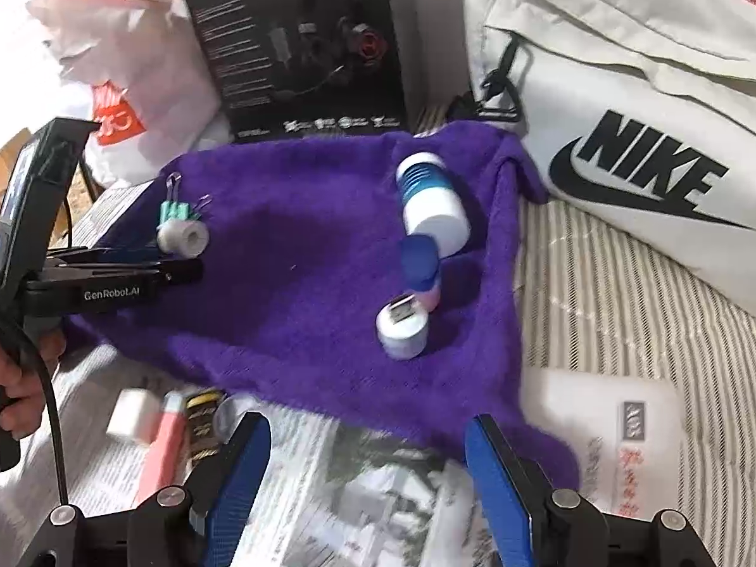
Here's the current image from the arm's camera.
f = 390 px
[INFO] the bottle seen at column 432, row 205 grasp width: 3.5 cm
[INFO] less depth (the bottle seen at column 432, row 205 vs the purple towel seen at column 305, row 220): the bottle
[INFO] the black box depth (from camera): 26.8 cm
